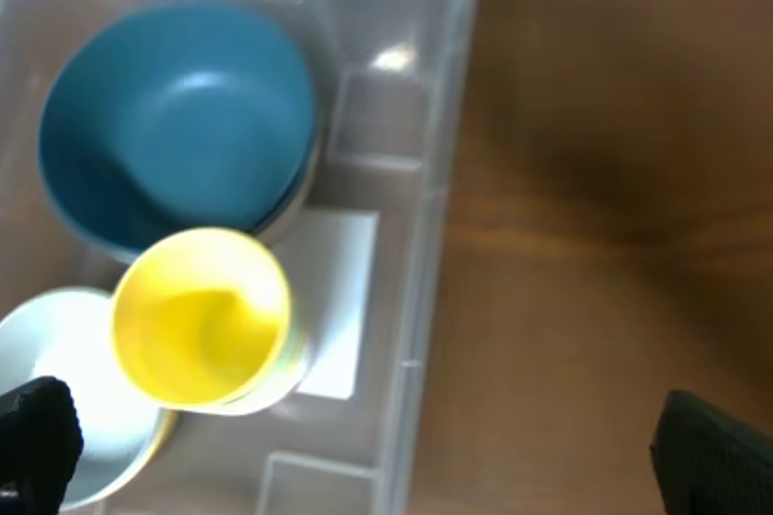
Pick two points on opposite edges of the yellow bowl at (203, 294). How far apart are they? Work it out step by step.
Actual size ~ 7.7 cm
Edge pixels: (187, 230), (217, 402)
Size in the image = sqrt((217 - 187)**2 + (402 - 230)**2) = 175 px
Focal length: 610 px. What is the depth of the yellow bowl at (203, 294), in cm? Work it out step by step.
Distance = focal length * actual size / size in the image = 610 * 7.7 / 175 = 26.8 cm
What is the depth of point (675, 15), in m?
0.45
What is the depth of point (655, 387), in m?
0.37
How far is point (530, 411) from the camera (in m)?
0.38
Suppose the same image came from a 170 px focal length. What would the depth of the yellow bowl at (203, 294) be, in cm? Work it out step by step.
Distance = focal length * actual size / size in the image = 170 * 7.7 / 175 = 7.5 cm
